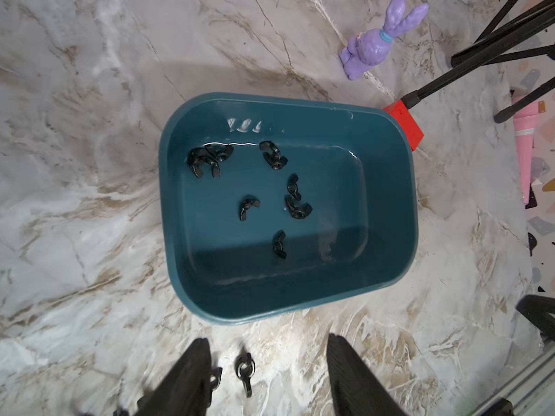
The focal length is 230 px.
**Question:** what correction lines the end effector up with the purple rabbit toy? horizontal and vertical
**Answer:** Right: 104 mm, then up: 122 mm

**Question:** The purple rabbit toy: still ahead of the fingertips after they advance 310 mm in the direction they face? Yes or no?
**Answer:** No

